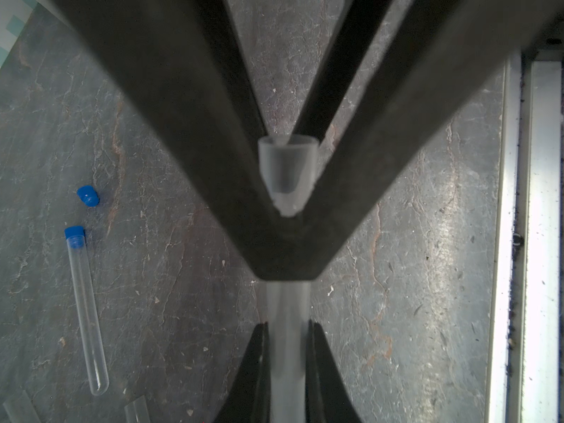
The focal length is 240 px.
* **larger camera distance the spot at column 389, row 240 or the capped tube at column 85, row 311:** the capped tube at column 85, row 311
* **sensor-to-loose stopper at column 88, row 195 distance:** 273 mm
* **depth at the blue stopper at column 75, row 232:** 264 mm
* **distance camera to the spot at column 43, row 83:** 362 mm
* **distance camera to the spot at column 546, row 201:** 181 mm
* **depth to the spot at column 54, row 124:** 332 mm
* **distance camera to the spot at column 231, row 318:** 215 mm
* **depth at the spot at column 412, row 405:** 172 mm
